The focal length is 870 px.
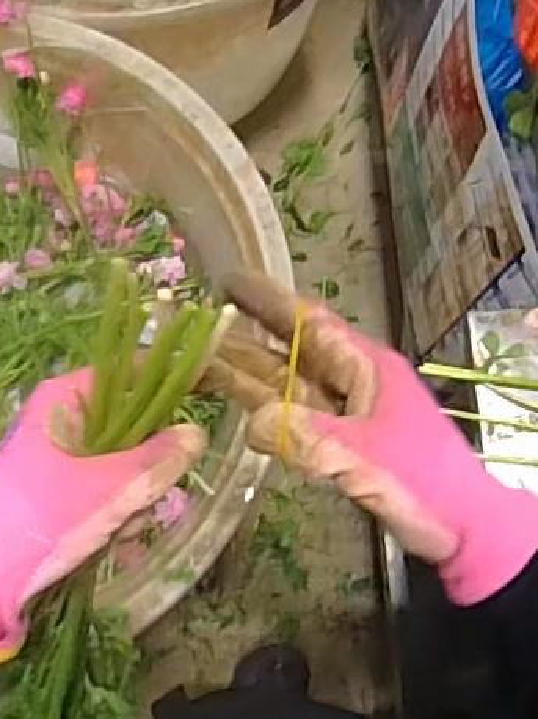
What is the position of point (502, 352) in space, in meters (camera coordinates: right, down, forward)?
(0.174, -0.006, 0.676)

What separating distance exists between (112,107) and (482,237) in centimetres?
45.7

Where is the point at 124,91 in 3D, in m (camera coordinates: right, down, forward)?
(-0.168, -0.310, 0.990)

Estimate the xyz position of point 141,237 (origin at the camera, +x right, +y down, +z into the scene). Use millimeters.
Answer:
(-166, -157, 1114)

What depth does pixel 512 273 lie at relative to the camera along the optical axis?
864 millimetres

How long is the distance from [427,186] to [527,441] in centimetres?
52.1

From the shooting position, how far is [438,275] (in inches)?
43.55

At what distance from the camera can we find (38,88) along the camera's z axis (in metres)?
1.01

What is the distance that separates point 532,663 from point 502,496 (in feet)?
0.23

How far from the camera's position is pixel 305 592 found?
4.576 ft

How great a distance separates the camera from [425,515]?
359 mm

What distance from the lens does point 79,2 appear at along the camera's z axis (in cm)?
97.8

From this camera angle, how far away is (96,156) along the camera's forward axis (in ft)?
3.67

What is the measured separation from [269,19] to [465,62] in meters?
0.41

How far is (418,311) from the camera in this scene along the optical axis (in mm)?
1244

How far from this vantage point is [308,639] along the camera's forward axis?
4.540 ft
